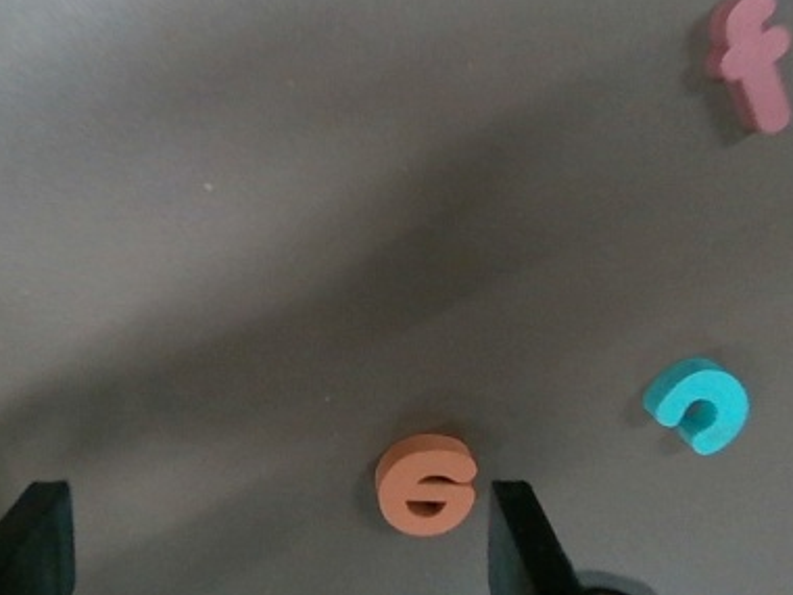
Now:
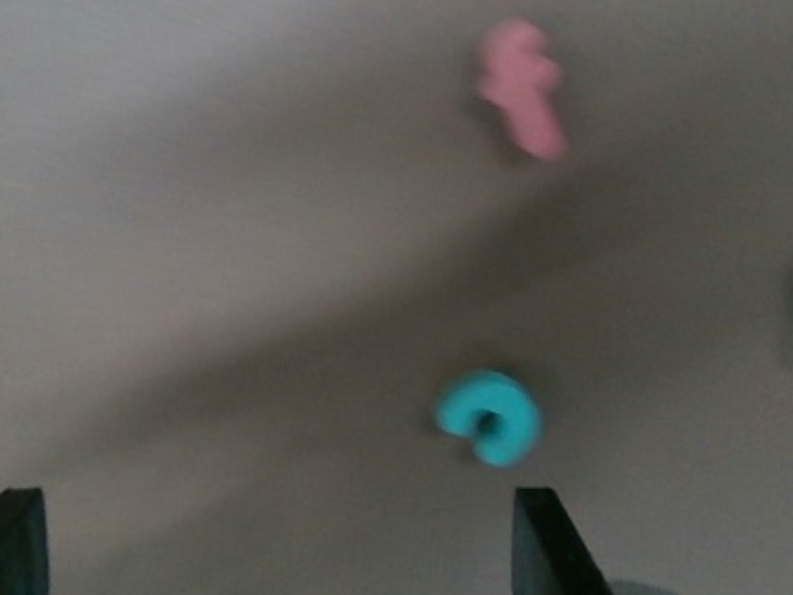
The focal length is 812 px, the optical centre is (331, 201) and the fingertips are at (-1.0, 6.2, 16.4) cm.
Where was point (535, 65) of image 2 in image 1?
[772, 35]
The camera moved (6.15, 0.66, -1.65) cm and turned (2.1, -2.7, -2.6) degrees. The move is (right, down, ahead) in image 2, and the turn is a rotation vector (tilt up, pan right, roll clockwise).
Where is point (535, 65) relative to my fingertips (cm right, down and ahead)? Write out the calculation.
In image 1: (772, 35)
Lens distortion: small
Corrected for the turn = (772, 35) rotated by (-2.1, 2.7, 2.6) degrees = (826, 83)
Shift in x = 826 − 535 = 291 px
Pixels from centre = 826 − 331 = 495 px
Depth = (focal length × move right − pixels from centre × move ahead) / shift = (812 × 6.15 − 495 × (-1.65)) / 291 = (4993.8 − (-816.75)) / 291 = 5810.55 / 291 = 20.0 cm
Right of the camera = (x − centre x) × depth / focal length = (535 − 331) × 20.0 / 812 = 5.0 cm
Down from the camera = (y − centre y) × depth / focal length = (65 − 201) × 20.0 / 812 = -3.3 cm
From the fingertips = (right, down, depth) − fingertips = (5.0, -3.3, 20.0) − (-1.0, 6.2, 16.4) = (6.0, -9.5, 3.6) cm
Between the fingers? no
